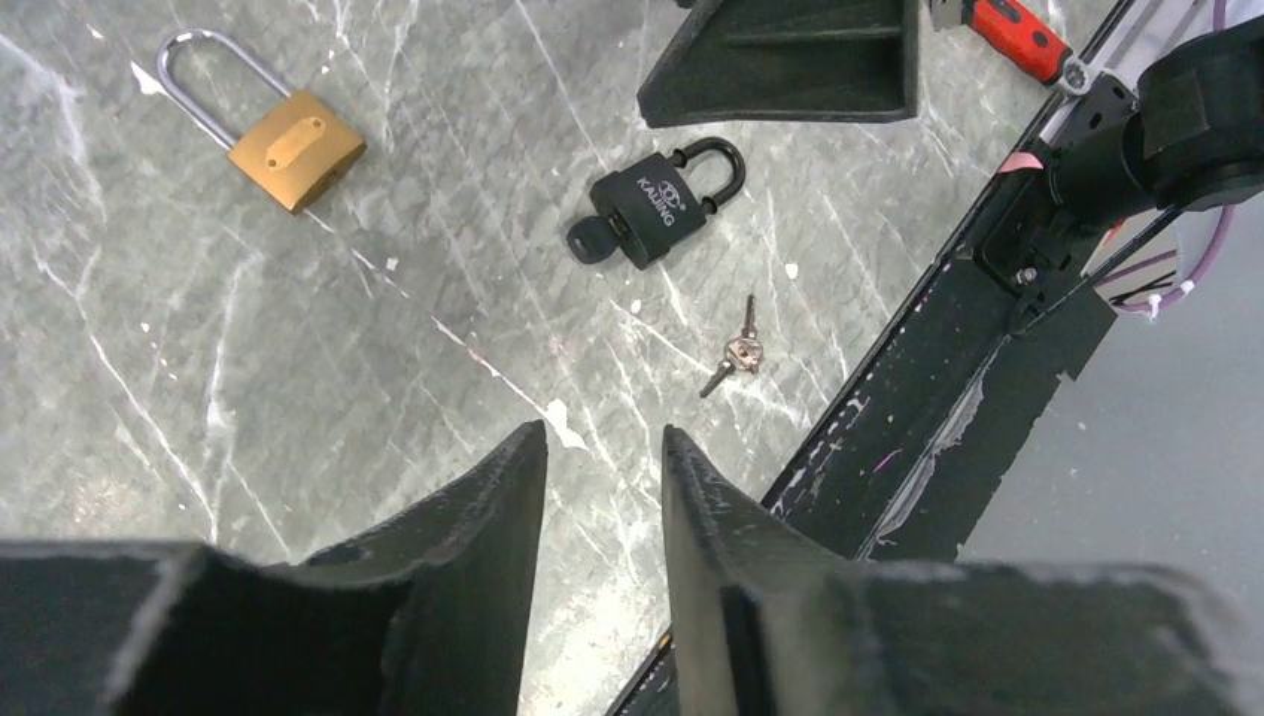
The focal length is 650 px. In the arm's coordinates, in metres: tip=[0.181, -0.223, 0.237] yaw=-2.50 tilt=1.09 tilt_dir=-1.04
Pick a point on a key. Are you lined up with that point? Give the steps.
Key: pixel (726, 369)
Going straight down, the gripper lands at: (537, 467)
Offset right in the image: about 0.112 m
Offset up in the image: about 0.061 m
Image right, in the arm's axes = (cos(yaw), sin(yaw)) = (cos(-2.50), sin(-2.50)) = (-0.801, -0.598)
Image up, in the arm's axes = (-sin(yaw), cos(yaw)) = (0.598, -0.801)
Move = offset right * image right + offset up * image up = 0.112 * (-0.801, -0.598) + 0.061 * (0.598, -0.801) = (-0.053, -0.116) m
New position = tip + move = (0.181, -0.223) + (-0.053, -0.116) = (0.128, -0.339) m
Length of the move = sqrt((-0.053)^2 + (-0.116)^2) = 0.128 m
Lined up (within 0.02 m)? 0.128 >= 0.02, so no
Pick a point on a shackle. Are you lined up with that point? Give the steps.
Shackle: pixel (187, 36)
Going straight down, the gripper lands at: (537, 467)
Offset right in the image: about -0.205 m
Offset up in the image: about 0.233 m
Image right, in the arm's axes = (cos(yaw), sin(yaw)) = (cos(-2.50), sin(-2.50)) = (-0.801, -0.598)
Image up, in the arm's axes = (-sin(yaw), cos(yaw)) = (0.598, -0.801)
Move = offset right * image right + offset up * image up = -0.205 * (-0.801, -0.598) + 0.233 * (0.598, -0.801) = (0.304, -0.064) m
New position = tip + move = (0.181, -0.223) + (0.304, -0.064) = (0.485, -0.287) m
Length of the move = sqrt(0.304^2 + (-0.064)^2) = 0.311 m
Lined up (within 0.02 m)? 0.311 >= 0.02, so no
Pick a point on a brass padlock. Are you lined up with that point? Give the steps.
Brass padlock: pixel (300, 148)
Going straight down, the gripper lands at: (537, 467)
Offset right in the image: about -0.137 m
Offset up in the image: about 0.167 m
Image right, in the arm's axes = (cos(yaw), sin(yaw)) = (cos(-2.50), sin(-2.50)) = (-0.801, -0.598)
Image up, in the arm's axes = (-sin(yaw), cos(yaw)) = (0.598, -0.801)
Move = offset right * image right + offset up * image up = -0.137 * (-0.801, -0.598) + 0.167 * (0.598, -0.801) = (0.210, -0.052) m
New position = tip + move = (0.181, -0.223) + (0.210, -0.052) = (0.391, -0.275) m
Length of the move = sqrt(0.210^2 + (-0.052)^2) = 0.216 m
Lined up (within 0.02 m)? 0.216 >= 0.02, so no
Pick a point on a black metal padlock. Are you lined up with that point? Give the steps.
Black metal padlock: pixel (652, 212)
Going straight down, the gripper lands at: (537, 467)
Offset right in the image: about 0.057 m
Offset up in the image: about 0.145 m
Image right, in the arm's axes = (cos(yaw), sin(yaw)) = (cos(-2.50), sin(-2.50)) = (-0.801, -0.598)
Image up, in the arm's axes = (-sin(yaw), cos(yaw)) = (0.598, -0.801)
Move = offset right * image right + offset up * image up = 0.057 * (-0.801, -0.598) + 0.145 * (0.598, -0.801) = (0.041, -0.150) m
New position = tip + move = (0.181, -0.223) + (0.041, -0.150) = (0.222, -0.373) m
Length of the move = sqrt(0.041^2 + (-0.150)^2) = 0.156 m
Lined up (within 0.02 m)? 0.156 >= 0.02, so no
